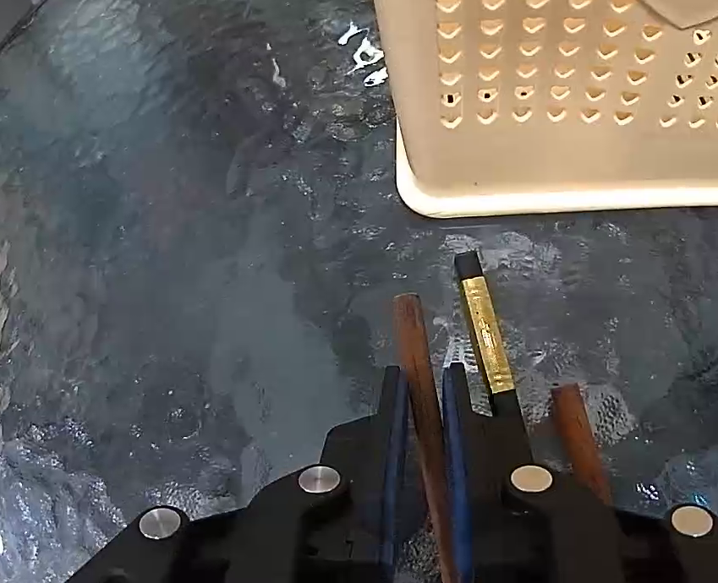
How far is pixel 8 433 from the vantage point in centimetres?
15.0

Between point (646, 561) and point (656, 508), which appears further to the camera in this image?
point (656, 508)

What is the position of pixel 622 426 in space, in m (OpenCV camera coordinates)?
(0.068, 0.037, 0.120)

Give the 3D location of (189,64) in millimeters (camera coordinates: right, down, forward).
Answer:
(-82, -104, 218)

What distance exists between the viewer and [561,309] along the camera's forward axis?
0.138 meters

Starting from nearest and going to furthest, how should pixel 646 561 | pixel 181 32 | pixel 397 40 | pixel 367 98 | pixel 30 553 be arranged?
pixel 646 561
pixel 397 40
pixel 30 553
pixel 367 98
pixel 181 32

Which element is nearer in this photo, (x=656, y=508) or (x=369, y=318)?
(x=656, y=508)

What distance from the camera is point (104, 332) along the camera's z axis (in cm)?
16.1

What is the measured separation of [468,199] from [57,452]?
0.156 metres

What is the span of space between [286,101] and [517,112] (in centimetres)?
10.6

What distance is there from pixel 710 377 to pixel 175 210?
182mm

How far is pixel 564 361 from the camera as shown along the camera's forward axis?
5.17 inches

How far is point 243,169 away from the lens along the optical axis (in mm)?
181

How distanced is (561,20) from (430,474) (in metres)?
0.105

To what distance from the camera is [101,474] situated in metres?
0.139

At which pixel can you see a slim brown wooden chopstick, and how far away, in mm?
(429, 422), 121 mm

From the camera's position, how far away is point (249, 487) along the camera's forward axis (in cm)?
13.1

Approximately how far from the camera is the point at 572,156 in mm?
130

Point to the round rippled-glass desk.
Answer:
(133, 203)
